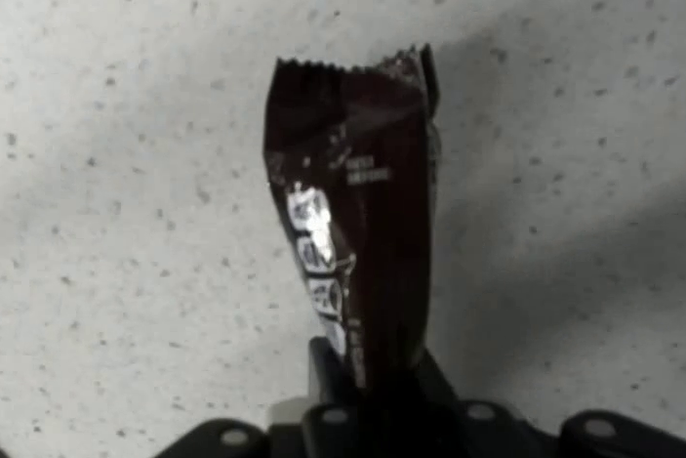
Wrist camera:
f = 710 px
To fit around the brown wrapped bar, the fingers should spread 0.028 m.
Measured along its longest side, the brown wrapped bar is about 0.055 m.
